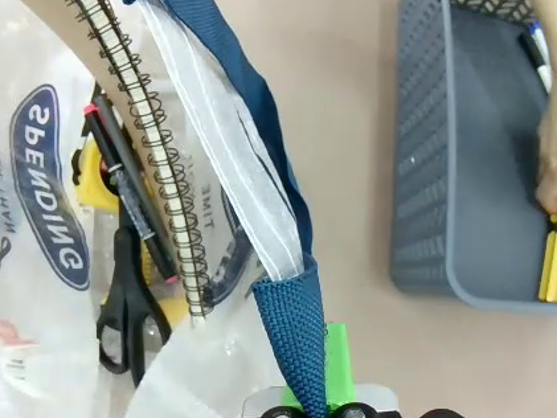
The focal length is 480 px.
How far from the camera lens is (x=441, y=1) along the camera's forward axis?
10.79 inches

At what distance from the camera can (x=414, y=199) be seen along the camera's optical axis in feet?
1.044

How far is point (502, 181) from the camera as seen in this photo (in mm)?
386

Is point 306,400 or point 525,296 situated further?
point 525,296

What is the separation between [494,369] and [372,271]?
0.458 feet

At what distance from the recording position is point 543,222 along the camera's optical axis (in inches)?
15.17

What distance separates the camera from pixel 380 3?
433 mm

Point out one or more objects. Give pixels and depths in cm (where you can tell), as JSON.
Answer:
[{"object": "pens", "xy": [541, 58]}, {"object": "basket", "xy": [470, 187], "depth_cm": 38.2}]

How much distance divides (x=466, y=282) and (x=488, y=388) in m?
0.096

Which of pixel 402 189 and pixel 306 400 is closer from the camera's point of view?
pixel 306 400

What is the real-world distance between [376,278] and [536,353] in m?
0.170

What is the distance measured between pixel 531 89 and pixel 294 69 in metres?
0.227

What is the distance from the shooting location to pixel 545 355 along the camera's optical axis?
1.226 ft

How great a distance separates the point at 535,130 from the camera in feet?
1.316

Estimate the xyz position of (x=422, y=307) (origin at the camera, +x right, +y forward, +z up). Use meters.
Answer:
(0.117, 0.372, -0.079)

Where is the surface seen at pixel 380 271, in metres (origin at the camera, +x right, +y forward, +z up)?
(0.081, 0.373, -0.049)

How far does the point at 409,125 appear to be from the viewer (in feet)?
1.112

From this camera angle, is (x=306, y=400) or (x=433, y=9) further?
(x=433, y=9)
